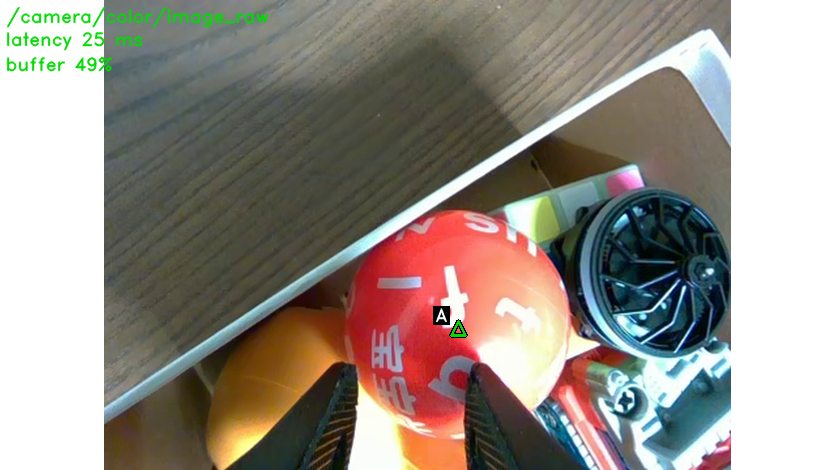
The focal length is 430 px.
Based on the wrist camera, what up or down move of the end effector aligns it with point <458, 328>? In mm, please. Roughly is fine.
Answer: Shift 12 millimeters up to line up.
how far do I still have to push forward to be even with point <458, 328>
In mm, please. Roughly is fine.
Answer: Approx. 6 millimeters.
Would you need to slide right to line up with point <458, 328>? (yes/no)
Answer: Yes
